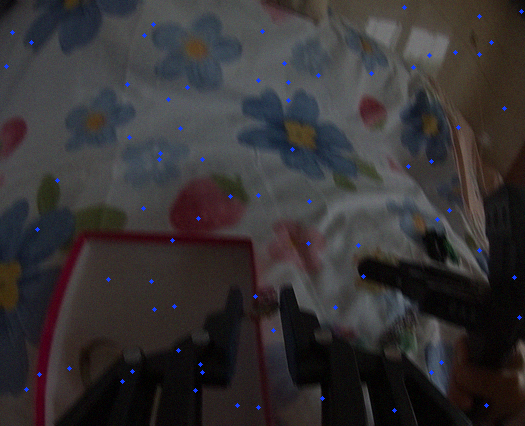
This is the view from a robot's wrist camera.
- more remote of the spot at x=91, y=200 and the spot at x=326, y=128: the spot at x=326, y=128
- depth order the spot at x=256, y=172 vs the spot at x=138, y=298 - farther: the spot at x=256, y=172
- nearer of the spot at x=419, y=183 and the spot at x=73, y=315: the spot at x=73, y=315
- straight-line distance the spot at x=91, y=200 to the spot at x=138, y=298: 0.18 m
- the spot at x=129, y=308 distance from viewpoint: 0.19 m
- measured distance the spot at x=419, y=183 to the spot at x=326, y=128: 0.38 m
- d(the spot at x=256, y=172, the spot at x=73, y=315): 0.33 m
